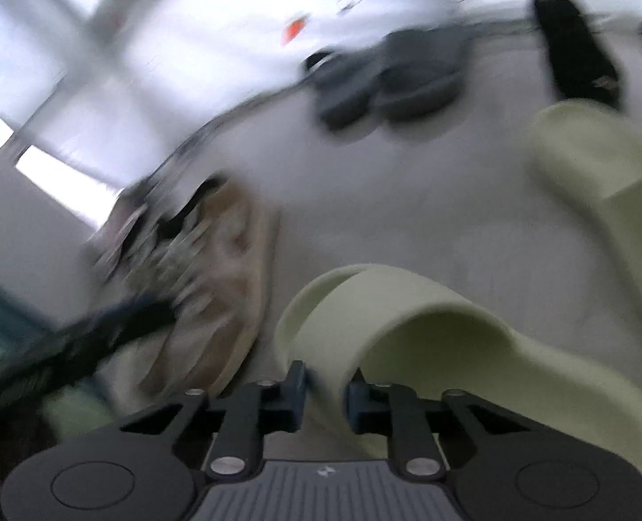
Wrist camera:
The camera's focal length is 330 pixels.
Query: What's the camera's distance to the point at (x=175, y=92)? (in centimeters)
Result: 81.6 centimeters
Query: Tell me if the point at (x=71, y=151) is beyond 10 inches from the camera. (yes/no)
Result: yes
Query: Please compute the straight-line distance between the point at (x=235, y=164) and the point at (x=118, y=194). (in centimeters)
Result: 45.3 centimeters
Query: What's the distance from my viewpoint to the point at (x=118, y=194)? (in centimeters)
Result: 81.3 centimeters
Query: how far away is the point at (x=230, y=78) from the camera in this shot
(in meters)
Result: 0.728 meters
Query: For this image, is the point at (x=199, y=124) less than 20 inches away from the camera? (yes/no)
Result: no
